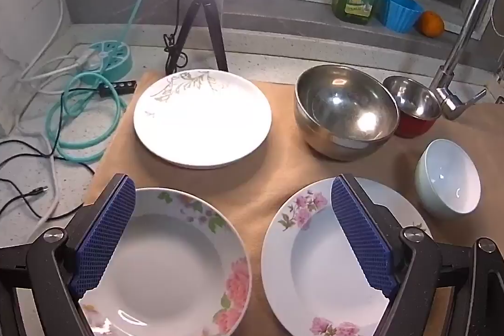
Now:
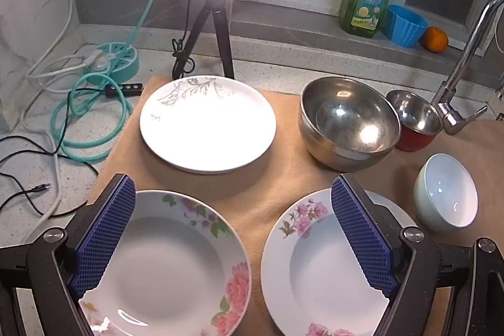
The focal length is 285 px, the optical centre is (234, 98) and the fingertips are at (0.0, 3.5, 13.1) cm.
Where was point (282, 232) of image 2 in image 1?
[281, 225]
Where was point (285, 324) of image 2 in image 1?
[287, 319]
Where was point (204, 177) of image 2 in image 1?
[199, 172]
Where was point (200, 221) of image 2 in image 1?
[197, 217]
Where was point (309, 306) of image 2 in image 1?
[311, 300]
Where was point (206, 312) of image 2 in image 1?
[207, 309]
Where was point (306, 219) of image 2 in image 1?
[306, 211]
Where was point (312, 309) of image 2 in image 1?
[315, 303]
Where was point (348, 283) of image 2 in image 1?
[349, 275]
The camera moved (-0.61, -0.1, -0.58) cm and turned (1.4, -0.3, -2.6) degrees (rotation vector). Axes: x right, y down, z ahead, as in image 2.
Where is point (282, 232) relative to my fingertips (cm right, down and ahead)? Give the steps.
Match in image 1: (281, 225)
Lens distortion: too large to triangulate
Depth by eye ~ 26.3 cm
Right of the camera ~ 4.9 cm
Down from the camera ~ 13.5 cm
Offset = (right, down, depth) - fingertips = (4.9, 13.5, 26.3) - (0.0, 3.5, 13.1) = (4.9, 10.0, 13.2) cm
If I closed now, would that point be between the fingertips? no
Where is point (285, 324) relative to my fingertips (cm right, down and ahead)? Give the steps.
Match in image 1: (287, 319)
Lens distortion: too large to triangulate
Depth by eye ~ 18.9 cm
Right of the camera ~ 4.5 cm
Down from the camera ~ 19.8 cm
Offset = (right, down, depth) - fingertips = (4.5, 19.8, 18.9) - (0.0, 3.5, 13.1) = (4.5, 16.3, 5.8) cm
If I closed now, would that point be between the fingertips? no
